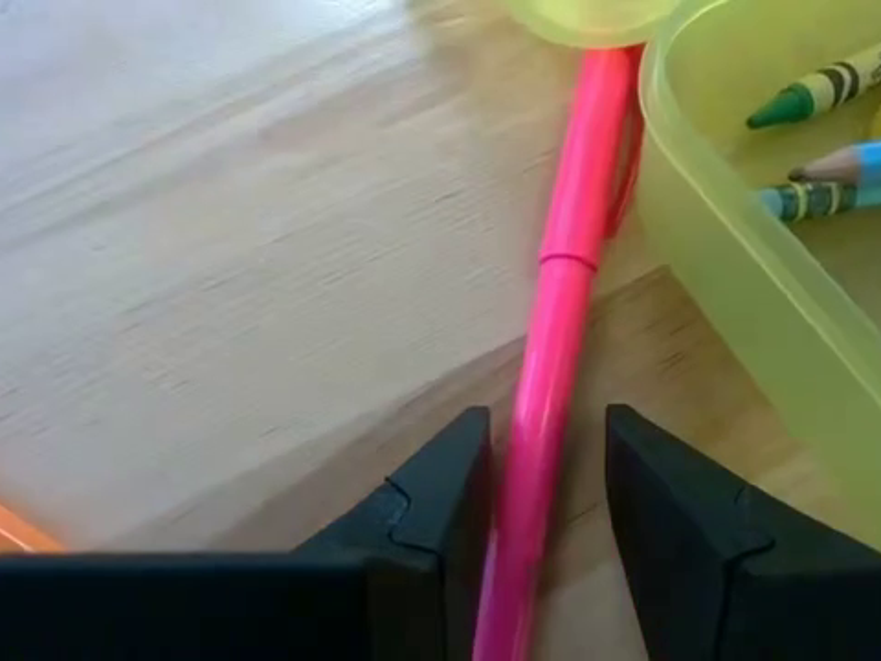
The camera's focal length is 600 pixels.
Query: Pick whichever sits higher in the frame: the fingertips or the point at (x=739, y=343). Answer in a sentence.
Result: In the frame, the point at (x=739, y=343) appears higher than the fingertips.
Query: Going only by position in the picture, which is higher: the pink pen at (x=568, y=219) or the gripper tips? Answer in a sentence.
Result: In the picture, the pink pen at (x=568, y=219) appears higher than the gripper tips.
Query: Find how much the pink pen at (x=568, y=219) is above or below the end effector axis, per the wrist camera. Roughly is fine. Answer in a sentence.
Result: Go 4 centimeters up.
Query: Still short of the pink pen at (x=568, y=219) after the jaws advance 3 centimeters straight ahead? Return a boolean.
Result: False
